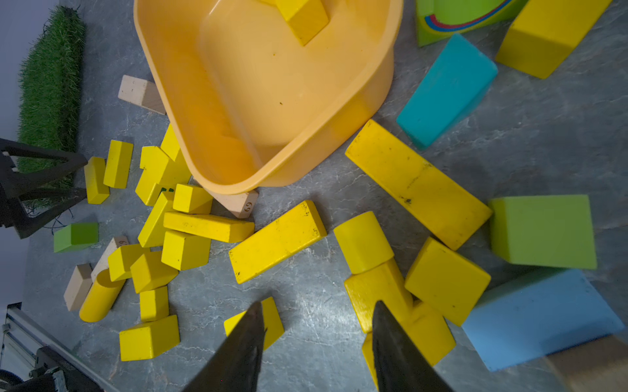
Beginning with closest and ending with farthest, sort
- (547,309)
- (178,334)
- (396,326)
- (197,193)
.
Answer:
1. (396,326)
2. (547,309)
3. (197,193)
4. (178,334)

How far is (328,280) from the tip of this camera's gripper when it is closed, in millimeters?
79

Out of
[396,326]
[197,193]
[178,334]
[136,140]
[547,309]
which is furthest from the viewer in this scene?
[136,140]

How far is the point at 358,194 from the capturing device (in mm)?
168

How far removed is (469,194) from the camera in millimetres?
126

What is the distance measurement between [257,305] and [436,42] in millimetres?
188

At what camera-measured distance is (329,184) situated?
0.178m

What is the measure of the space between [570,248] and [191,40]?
1.095 feet

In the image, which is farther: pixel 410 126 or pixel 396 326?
pixel 410 126

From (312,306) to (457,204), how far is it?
0.125 meters

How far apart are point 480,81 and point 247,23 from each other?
221 millimetres

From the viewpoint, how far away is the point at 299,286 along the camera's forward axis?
0.600 ft

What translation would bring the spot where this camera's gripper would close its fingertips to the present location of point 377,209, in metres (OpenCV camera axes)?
(0.045, -0.038, 0.066)

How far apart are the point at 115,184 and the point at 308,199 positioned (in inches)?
11.35

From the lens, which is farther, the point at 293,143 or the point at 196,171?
the point at 196,171

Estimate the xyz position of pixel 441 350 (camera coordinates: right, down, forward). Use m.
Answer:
(0.073, 0.086, 0.127)

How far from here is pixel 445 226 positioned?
129 mm

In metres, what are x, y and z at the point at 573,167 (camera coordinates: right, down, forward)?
(0.140, -0.012, 0.119)

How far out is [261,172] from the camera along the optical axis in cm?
12.4

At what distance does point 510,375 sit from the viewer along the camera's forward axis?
12.3cm

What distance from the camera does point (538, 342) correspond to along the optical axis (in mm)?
109

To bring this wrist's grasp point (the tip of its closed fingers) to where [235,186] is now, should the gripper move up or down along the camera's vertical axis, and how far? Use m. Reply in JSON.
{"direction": "up", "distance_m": 0.053}

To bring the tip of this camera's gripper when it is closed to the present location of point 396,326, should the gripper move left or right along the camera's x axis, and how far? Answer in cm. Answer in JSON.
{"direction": "right", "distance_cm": 2.9}

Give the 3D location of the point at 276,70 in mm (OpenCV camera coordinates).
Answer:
(-36, -106, 206)

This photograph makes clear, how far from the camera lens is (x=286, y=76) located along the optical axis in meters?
0.201

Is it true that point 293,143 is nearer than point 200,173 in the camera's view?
Yes

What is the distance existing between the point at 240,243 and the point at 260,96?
0.426 feet
